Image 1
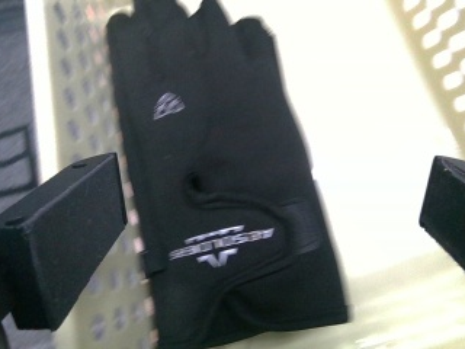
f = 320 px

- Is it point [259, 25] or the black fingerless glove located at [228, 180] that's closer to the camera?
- The black fingerless glove located at [228, 180] is nearer.
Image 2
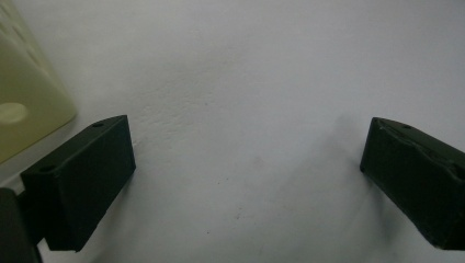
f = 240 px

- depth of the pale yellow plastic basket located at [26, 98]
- About 0.082 meters from the camera.
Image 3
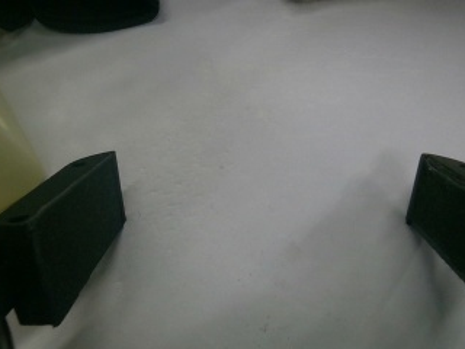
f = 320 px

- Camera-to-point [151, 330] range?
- Somewhere near 0.087 meters.
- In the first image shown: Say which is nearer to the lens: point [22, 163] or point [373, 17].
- Point [373, 17] is the nearer one.
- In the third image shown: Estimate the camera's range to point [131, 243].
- Around 0.097 meters.
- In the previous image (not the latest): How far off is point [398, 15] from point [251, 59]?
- ~0.094 meters
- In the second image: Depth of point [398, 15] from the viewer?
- Depth: 0.138 meters.
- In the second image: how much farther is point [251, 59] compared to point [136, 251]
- 0.036 meters.
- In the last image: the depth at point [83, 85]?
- Depth: 0.121 meters.
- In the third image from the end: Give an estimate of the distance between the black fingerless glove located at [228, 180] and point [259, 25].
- I'd say 0.100 meters.
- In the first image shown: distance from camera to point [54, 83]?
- Roughly 0.127 meters.
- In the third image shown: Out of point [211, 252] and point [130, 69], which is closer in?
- The nearer one is point [211, 252].
